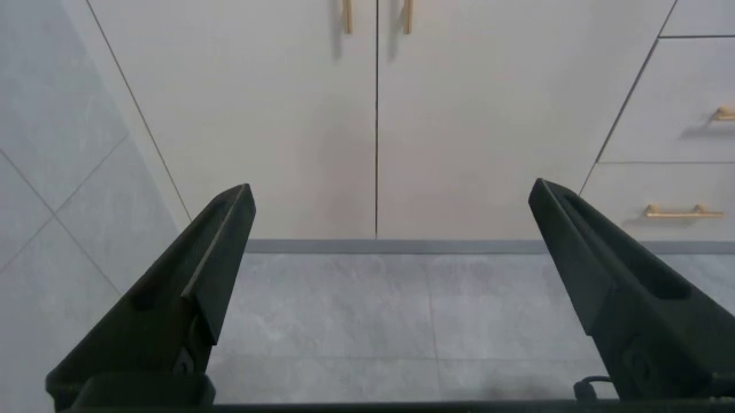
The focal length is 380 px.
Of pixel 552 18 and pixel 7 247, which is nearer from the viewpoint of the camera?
pixel 7 247

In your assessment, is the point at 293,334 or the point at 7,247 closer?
the point at 7,247

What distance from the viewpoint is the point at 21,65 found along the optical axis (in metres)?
0.410

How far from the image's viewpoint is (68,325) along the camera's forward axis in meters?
0.478

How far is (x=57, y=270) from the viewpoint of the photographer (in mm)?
460

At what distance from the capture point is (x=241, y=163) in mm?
655

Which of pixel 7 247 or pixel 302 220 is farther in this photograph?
pixel 302 220

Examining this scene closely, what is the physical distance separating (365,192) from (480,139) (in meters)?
0.227

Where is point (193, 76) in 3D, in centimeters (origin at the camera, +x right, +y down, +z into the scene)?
(-25.0, -19.3, 54.0)

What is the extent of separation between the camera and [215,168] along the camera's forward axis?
660 mm

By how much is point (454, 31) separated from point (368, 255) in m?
0.552

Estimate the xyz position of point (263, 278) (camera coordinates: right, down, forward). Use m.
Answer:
(-0.236, 0.161, 0.866)

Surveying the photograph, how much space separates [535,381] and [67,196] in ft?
2.714

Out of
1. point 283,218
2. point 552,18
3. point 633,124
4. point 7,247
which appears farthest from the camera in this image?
point 283,218

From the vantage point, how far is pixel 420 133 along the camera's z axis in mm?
612

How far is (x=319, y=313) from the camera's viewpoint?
2.646 feet

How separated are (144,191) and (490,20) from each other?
2.012 ft

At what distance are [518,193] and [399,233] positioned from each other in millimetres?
250

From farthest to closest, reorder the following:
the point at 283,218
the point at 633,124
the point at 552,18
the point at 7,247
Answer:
1. the point at 283,218
2. the point at 633,124
3. the point at 552,18
4. the point at 7,247

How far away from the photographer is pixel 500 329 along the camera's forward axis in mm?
780

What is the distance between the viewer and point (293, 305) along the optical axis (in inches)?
32.23

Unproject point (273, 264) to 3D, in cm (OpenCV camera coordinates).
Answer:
(-21.8, 13.2, 89.1)

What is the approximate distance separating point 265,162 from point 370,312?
39.1 centimetres
